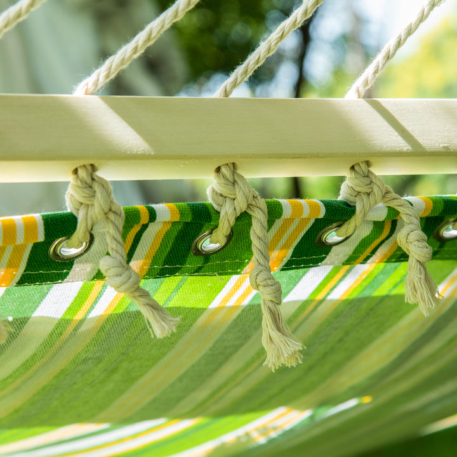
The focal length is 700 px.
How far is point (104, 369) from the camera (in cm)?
51.8
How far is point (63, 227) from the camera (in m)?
0.394
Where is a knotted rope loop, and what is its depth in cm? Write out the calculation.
Location: (261, 275)
Opposite edges: (225, 165), (289, 365)
Size in pixels = √((289 − 225)² + (365 − 165)²) = 210 px
Actual size ≈ 12.5 cm
Distance = focal length × actual size ÷ size in pixels = 700 × 12.5 ÷ 210 = 41.7 cm
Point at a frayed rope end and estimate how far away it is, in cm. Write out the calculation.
Location: (421, 287)
Opposite edges: (410, 257), (428, 315)
Size in pixels = √((428 − 410)² + (315 − 257)²) = 61 px
Actual size ≈ 3.8 cm
Distance = focal length × actual size ÷ size in pixels = 700 × 3.8 ÷ 61 = 43.6 cm
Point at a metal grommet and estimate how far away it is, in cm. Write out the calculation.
Location: (68, 252)
Opposite edges: (49, 253), (91, 245)
Size in pixels = √((91 − 49)² + (253 − 245)²) = 43 px
Actual size ≈ 2.6 cm
Distance = focal length × actual size ÷ size in pixels = 700 × 2.6 ÷ 43 = 42.3 cm
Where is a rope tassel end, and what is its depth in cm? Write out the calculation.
Location: (275, 323)
Opposite edges: (258, 267), (286, 365)
Size in pixels = √((286 − 258)² + (365 − 267)²) = 102 px
Actual size ≈ 6.0 cm
Distance = focal length × actual size ÷ size in pixels = 700 × 6.0 ÷ 102 = 41.2 cm
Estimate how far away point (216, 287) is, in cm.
47.9
